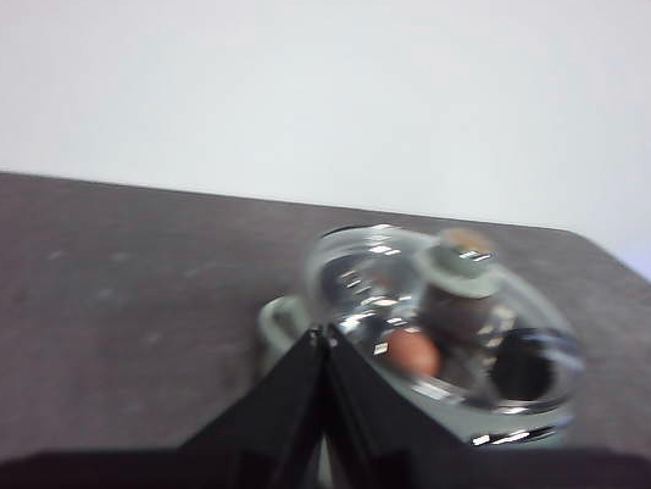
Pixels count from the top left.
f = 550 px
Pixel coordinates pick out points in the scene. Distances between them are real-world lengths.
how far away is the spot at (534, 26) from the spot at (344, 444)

About 94.1 cm.

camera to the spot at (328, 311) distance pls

39.8 cm, roughly.

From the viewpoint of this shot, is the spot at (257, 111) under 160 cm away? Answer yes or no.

Yes.

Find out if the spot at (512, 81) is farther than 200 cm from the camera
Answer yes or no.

No.

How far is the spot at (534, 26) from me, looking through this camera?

Looks like 88.7 cm.

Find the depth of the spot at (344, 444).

Somewhere near 9.4 cm.

